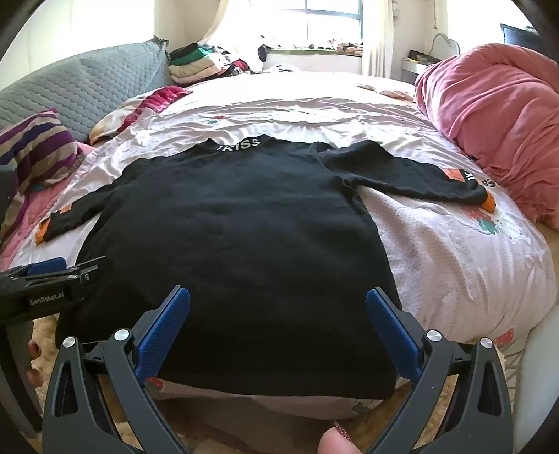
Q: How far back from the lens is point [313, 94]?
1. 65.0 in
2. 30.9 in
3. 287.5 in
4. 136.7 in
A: 2
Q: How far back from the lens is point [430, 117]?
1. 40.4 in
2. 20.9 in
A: 2
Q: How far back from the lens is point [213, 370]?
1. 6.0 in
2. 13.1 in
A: 1
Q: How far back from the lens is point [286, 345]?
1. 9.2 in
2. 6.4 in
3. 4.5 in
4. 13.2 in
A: 2
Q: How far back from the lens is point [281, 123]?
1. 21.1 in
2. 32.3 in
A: 1
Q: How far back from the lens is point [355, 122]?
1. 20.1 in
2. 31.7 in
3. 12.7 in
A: 1
